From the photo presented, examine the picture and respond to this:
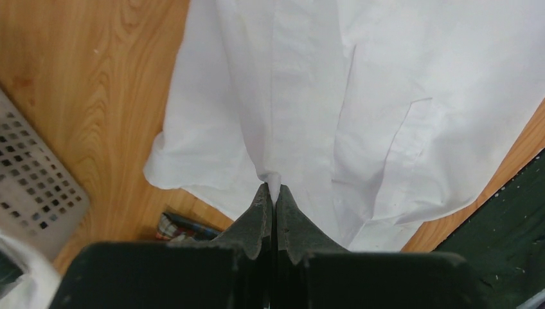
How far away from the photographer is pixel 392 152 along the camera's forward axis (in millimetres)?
255

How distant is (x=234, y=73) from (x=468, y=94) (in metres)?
0.193

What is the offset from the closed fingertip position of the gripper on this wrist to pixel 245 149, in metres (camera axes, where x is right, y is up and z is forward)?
(-0.029, 0.025, 0.117)

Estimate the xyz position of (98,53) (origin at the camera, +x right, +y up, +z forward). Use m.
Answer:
(-0.170, 0.098, 0.260)

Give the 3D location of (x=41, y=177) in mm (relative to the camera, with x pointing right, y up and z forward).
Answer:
(-236, -20, 275)

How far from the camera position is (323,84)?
232mm

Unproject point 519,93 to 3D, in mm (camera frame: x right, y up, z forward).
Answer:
(191, 50, 216)

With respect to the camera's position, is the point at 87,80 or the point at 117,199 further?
the point at 117,199

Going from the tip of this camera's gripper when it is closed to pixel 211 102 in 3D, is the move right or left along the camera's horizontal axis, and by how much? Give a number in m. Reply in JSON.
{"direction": "left", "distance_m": 0.059}

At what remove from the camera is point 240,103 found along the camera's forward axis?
0.798 feet

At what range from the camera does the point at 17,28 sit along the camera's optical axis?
26.1 cm

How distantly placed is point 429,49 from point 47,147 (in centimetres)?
38.6

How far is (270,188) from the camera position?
0.134 metres

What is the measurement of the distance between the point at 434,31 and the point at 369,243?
0.198m

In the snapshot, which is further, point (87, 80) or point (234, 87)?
point (87, 80)

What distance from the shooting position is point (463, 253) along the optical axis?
11.52 inches

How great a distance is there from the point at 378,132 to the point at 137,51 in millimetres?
233

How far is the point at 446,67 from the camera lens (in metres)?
0.217

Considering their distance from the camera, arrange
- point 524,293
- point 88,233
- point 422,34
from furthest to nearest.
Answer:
point 88,233 → point 524,293 → point 422,34

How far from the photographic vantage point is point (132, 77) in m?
0.265

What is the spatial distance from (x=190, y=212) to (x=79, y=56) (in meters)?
0.192

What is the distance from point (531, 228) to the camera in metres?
0.269

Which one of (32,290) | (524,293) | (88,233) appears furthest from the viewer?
(88,233)

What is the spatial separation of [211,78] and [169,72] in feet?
0.147

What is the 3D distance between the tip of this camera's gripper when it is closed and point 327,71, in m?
0.126

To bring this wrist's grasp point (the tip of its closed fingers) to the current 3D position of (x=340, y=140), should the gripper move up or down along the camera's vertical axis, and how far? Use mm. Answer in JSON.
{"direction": "up", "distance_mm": 32}
